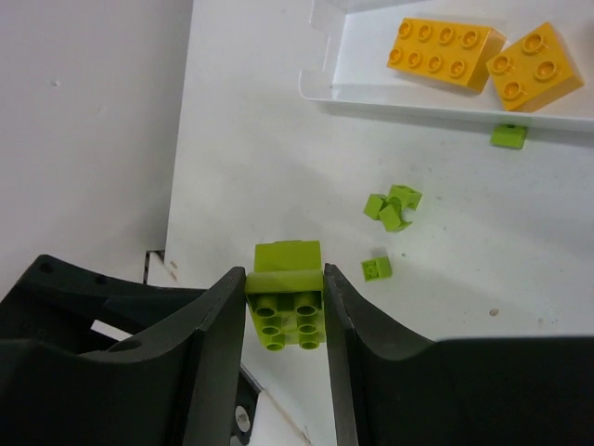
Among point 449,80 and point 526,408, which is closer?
point 526,408

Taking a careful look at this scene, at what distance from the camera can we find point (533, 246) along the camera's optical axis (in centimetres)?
20.1

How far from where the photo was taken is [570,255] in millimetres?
187

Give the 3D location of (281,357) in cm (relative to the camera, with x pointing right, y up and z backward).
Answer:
(-1.8, -13.8, -38.5)

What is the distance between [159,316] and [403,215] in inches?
6.99

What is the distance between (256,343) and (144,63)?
481 millimetres

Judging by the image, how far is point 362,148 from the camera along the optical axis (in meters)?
0.294

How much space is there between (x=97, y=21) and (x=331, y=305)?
24.38 inches

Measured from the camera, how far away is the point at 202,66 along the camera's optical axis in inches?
20.55

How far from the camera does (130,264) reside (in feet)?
2.292

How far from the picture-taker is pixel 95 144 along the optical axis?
591 mm

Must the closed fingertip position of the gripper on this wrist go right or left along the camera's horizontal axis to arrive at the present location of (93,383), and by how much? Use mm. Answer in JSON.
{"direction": "left", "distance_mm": 20}

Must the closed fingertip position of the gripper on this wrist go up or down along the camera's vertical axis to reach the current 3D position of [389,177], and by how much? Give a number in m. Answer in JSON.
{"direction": "up", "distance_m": 0.055}

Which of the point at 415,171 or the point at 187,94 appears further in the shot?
the point at 187,94

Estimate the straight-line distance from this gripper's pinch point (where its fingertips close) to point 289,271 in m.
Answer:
0.003

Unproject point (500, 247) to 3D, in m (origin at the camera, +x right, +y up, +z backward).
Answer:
(0.119, -0.013, -0.214)

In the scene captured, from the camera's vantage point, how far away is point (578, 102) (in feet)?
0.591

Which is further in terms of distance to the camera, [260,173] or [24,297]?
[260,173]

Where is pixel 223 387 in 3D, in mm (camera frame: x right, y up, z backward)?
(-20, -44, -98)

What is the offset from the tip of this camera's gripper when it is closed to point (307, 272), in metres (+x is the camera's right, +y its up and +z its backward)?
(0.009, 0.000, -0.001)

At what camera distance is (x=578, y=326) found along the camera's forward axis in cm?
18.5

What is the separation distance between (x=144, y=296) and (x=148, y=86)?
50.6 centimetres

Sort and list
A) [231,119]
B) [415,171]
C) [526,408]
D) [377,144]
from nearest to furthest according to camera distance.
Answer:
1. [526,408]
2. [415,171]
3. [377,144]
4. [231,119]

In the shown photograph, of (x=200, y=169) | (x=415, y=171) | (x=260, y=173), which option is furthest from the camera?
(x=200, y=169)

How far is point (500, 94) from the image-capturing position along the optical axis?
7.49 inches

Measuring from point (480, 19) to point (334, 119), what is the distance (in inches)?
5.17

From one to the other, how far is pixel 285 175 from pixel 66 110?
0.402 meters
